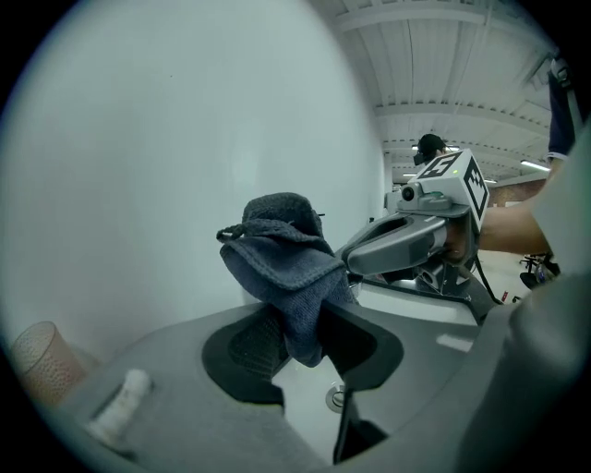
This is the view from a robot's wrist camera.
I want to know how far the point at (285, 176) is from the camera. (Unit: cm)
about 29.6 cm
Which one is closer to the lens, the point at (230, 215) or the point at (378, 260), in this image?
the point at (378, 260)
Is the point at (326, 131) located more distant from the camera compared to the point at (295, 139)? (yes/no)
yes
